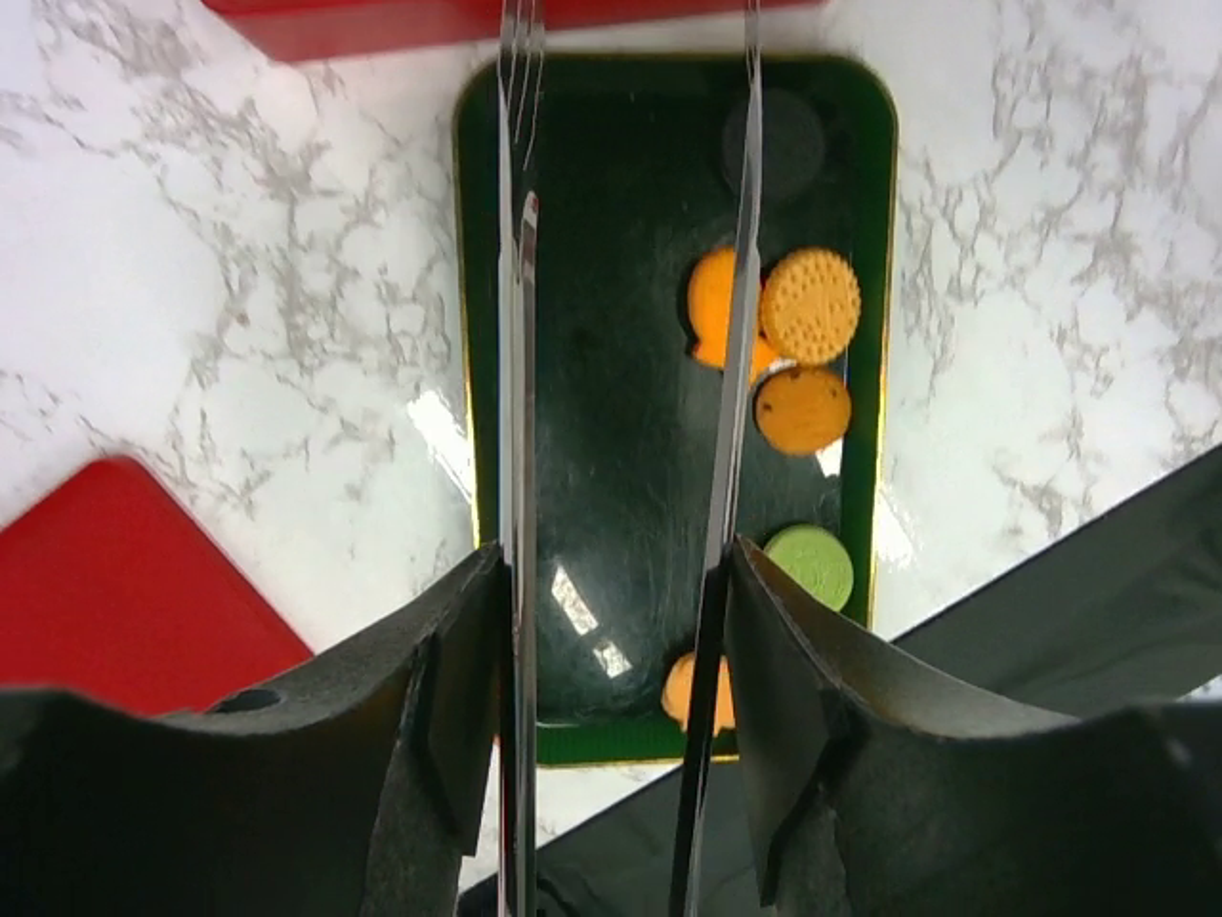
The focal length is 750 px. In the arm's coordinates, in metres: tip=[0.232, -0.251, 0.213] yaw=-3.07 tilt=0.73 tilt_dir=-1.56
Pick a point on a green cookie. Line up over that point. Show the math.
Green cookie: at (808, 553)
Going straight down, the gripper lands at: (595, 435)
Gap right in the picture ≈ 0.098 m
Gap up in the picture ≈ -0.056 m
Picture right, in the arm's axes = (cos(yaw), sin(yaw)) = (cos(-3.07), sin(-3.07)) = (-0.997, -0.072)
Picture up, in the arm's axes = (-sin(yaw), cos(yaw)) = (0.072, -0.997)
Move = gap right · picture right + gap up · picture up = 0.098 · (-0.997, -0.072) + (-0.056) · (0.072, -0.997) = (-0.102, 0.049) m
New position = tip + move = (0.232, -0.251) + (-0.102, 0.049) = (0.130, -0.202) m
Length of the move = √((-0.102)² + 0.049²) = 0.113 m
Lined up to begin with (within 0.02 m)? 0.113 ≥ 0.02, so no
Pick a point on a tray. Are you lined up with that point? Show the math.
Tray: at (634, 190)
Going straight down, the gripper lands at: (595, 435)
Gap right in the picture ≈ 0.019 m
Gap up in the picture ≈ 0.107 m
Picture right, in the arm's axes = (cos(yaw), sin(yaw)) = (cos(-3.07), sin(-3.07)) = (-0.997, -0.072)
Picture up, in the arm's axes = (-sin(yaw), cos(yaw)) = (0.072, -0.997)
Move = gap right · picture right + gap up · picture up = 0.019 · (-0.997, -0.072) + 0.107 · (0.072, -0.997) = (-0.011, -0.108) m
New position = tip + move = (0.232, -0.251) + (-0.011, -0.108) = (0.221, -0.359) m
Length of the move = √((-0.011)² + (-0.108)²) = 0.109 m
Lined up (within 0.02 m)? 0.109 ≥ 0.02, so no
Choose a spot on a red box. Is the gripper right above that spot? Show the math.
Red box: at (291, 29)
Going straight down, the gripper lands at: (595, 435)
Gap right in the picture ≈ -0.110 m
Gap up in the picture ≈ 0.156 m
Picture right, in the arm's axes = (cos(yaw), sin(yaw)) = (cos(-3.07), sin(-3.07)) = (-0.997, -0.072)
Picture up, in the arm's axes = (-sin(yaw), cos(yaw)) = (0.072, -0.997)
Move = gap right · picture right + gap up · picture up = -0.110 · (-0.997, -0.072) + 0.156 · (0.072, -0.997) = (0.121, -0.148) m
New position = tip + move = (0.232, -0.251) + (0.121, -0.148) = (0.353, -0.399) m
Length of the move = √(0.121² + (-0.148)²) = 0.191 m
Lined up (within 0.02 m)? 0.191 ≥ 0.02, so no
